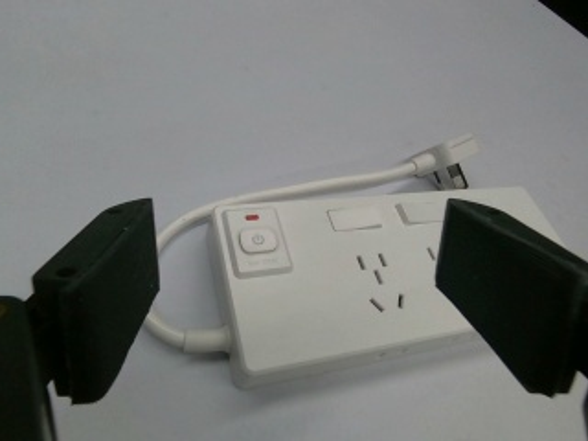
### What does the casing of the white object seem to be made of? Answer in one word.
Plastic

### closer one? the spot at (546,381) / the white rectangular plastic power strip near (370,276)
spot at (546,381)

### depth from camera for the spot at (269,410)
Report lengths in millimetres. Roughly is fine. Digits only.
179

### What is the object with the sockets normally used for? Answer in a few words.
Powering several electrical devices

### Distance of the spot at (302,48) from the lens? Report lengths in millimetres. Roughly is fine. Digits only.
348

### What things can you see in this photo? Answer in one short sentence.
A white power strip with its cord and plug lies on a pale surface between two dark gripper fingers.

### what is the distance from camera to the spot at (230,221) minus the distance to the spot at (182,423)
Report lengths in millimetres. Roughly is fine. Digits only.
32

